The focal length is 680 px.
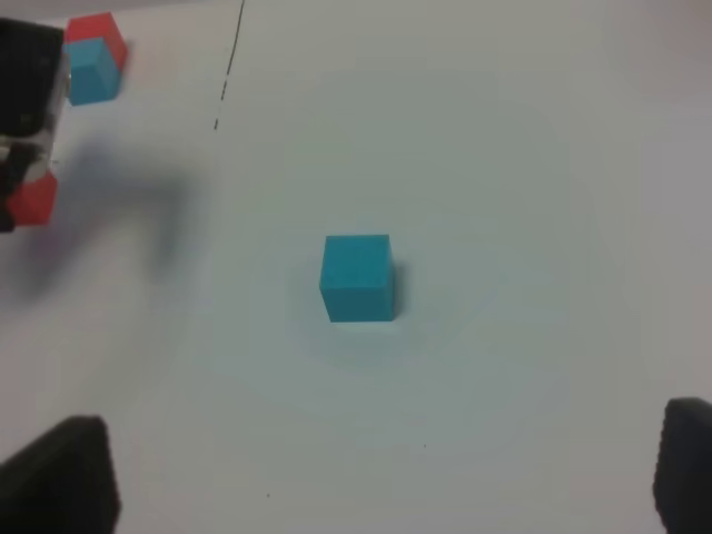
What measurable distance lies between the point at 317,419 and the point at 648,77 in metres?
0.39

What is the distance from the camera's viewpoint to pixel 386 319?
17.13 inches

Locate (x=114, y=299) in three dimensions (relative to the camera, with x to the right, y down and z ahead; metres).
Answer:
(-0.170, 0.022, 0.474)

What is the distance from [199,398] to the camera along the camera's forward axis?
1.371 feet

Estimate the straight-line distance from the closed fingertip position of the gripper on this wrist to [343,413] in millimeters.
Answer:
288

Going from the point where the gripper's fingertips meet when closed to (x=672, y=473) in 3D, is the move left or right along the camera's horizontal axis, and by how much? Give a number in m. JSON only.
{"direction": "right", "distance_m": 0.050}

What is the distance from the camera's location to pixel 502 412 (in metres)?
0.39

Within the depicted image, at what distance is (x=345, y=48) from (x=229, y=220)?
0.736 feet

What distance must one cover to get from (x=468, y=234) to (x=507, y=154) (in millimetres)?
86

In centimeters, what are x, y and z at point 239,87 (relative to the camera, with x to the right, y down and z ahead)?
(-10.7, -16.3, 61.2)

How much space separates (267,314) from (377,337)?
77mm

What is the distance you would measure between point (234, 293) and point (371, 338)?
104 millimetres

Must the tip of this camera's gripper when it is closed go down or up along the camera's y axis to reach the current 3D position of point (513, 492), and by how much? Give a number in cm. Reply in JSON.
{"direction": "down", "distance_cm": 8.9}

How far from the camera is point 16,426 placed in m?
0.42

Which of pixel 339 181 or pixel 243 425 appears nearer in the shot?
pixel 243 425

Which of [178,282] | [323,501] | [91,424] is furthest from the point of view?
[178,282]

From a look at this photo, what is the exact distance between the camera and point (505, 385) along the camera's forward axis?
15.76 inches

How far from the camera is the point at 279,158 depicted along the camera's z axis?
54.7 centimetres

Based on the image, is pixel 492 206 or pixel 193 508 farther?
pixel 492 206

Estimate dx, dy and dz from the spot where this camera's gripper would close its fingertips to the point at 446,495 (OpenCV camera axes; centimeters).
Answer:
(4.5, 9.2, 24.5)

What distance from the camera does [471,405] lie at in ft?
1.30

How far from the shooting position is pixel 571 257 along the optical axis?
0.45 m

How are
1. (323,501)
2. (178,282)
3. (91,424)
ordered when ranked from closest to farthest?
(91,424) → (323,501) → (178,282)

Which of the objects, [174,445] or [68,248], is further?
[68,248]

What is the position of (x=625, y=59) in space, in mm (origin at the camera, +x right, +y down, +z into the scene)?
(225, -176, 577)

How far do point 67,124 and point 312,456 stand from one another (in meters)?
0.39

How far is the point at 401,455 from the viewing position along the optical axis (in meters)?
0.38
